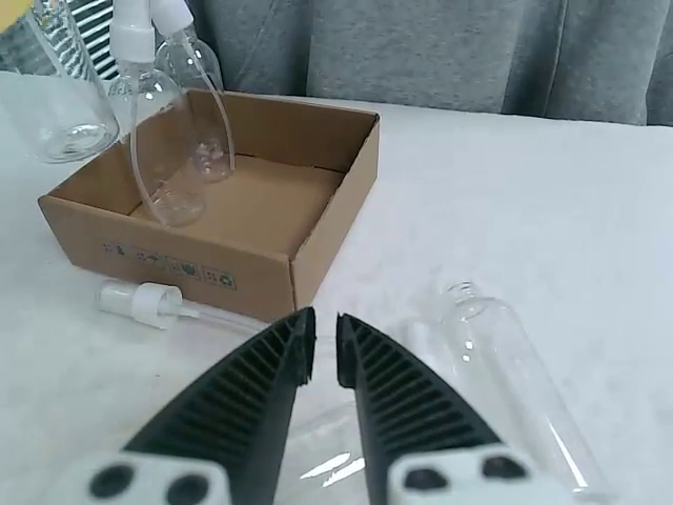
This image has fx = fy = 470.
(1) Give the depth of the capless bottle at x=505, y=359 relative to the camera. [centimeters]
Solution: It's roughly 24.1 cm from the lens.
(2) I want to know how far the point at x=518, y=166 is from the camera. [centimeters]
Solution: Roughly 36.2 cm from the viewpoint.
(3) Looking at this photo, is the box at x=268, y=216 or the point at x=99, y=389 farther from where the picture was taken?
Solution: Probably the box at x=268, y=216.
